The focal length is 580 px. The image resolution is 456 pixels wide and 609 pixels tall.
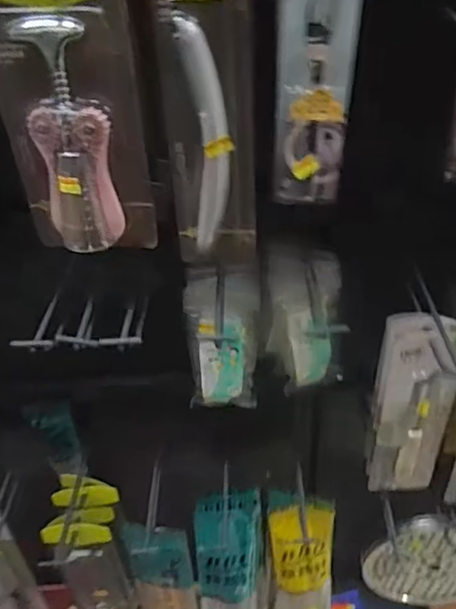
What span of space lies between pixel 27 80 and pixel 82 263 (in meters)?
0.226

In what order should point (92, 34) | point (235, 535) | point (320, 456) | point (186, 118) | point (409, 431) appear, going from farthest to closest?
point (320, 456)
point (235, 535)
point (409, 431)
point (186, 118)
point (92, 34)

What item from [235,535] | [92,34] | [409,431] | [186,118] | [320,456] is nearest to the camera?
[92,34]

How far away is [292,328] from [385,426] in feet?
0.604

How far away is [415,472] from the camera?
2.508ft

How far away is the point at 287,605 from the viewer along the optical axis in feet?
3.223

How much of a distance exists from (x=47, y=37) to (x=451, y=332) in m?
0.503

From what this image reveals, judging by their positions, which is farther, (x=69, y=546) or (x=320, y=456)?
(x=320, y=456)

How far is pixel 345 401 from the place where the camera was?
1112 mm

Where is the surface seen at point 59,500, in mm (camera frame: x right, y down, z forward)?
(-244, 285, 832)

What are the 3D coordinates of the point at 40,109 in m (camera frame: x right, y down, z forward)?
(-0.143, -0.148, 0.455)

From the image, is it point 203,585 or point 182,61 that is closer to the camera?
point 182,61

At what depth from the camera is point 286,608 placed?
0.983 meters

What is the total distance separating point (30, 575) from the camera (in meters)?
0.986

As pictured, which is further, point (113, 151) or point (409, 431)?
point (409, 431)

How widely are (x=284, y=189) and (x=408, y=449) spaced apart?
411mm

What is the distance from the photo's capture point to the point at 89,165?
468mm

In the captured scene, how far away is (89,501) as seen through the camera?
2.663 ft

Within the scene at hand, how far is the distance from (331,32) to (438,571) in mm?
785

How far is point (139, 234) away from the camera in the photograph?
1.712 ft

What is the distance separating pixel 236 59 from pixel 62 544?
62.5 centimetres

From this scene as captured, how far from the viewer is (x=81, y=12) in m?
0.413

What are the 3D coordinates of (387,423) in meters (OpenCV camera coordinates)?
(0.204, 0.153, 0.728)
